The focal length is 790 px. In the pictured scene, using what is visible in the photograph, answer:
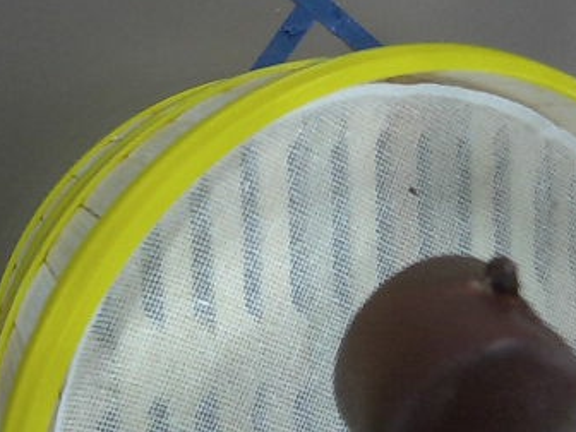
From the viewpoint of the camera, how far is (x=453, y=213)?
0.241 metres

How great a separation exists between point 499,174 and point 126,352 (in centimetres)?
12.3

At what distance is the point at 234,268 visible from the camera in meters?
0.217

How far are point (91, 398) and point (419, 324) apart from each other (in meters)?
0.104

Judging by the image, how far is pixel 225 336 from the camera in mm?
218

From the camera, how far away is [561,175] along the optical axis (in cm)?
24.9

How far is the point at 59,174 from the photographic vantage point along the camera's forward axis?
0.929 feet

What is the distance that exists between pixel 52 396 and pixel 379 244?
103mm

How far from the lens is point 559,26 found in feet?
1.162

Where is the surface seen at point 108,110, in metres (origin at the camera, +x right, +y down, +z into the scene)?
(-0.065, -0.038, 0.287)

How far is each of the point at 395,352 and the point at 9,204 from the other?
187mm

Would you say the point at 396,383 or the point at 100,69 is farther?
the point at 100,69

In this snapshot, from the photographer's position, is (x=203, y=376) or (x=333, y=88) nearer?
(x=333, y=88)

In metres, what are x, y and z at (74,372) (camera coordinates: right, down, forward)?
(-0.054, 0.039, 0.200)

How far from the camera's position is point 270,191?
0.717 feet

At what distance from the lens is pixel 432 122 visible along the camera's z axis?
0.233 meters

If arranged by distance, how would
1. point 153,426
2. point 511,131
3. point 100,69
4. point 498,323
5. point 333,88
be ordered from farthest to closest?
point 100,69
point 511,131
point 153,426
point 333,88
point 498,323

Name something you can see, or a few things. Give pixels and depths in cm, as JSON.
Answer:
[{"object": "bun", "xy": [463, 393], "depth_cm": 12.8}]
